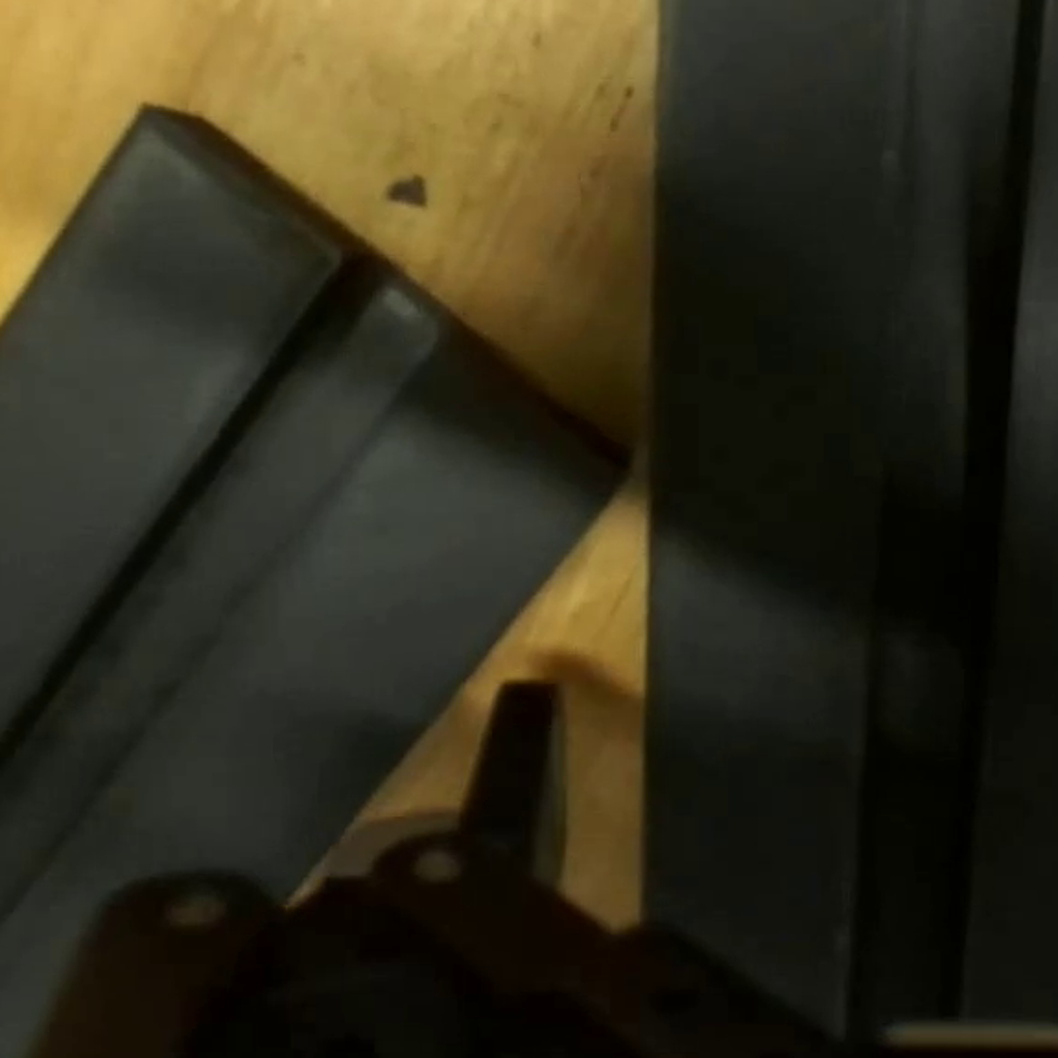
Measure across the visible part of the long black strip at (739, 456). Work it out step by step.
Real span ≈ 2.4 cm
Edge pixels: (653, 454), (879, 460)
Span in the image = √((879 − 653)² + (460 − 454)²) = 226 px
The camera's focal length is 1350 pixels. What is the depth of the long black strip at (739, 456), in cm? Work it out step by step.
Depth = focal length × real span / span in the image = 1350 × 2.4 / 226 = 14.3 cm
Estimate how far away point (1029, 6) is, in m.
0.14
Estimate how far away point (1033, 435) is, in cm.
14.5
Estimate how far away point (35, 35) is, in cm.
15.3
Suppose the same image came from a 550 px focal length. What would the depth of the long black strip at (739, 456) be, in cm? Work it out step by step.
Depth = focal length × real span / span in the image = 550 × 2.4 / 226 = 5.8 cm
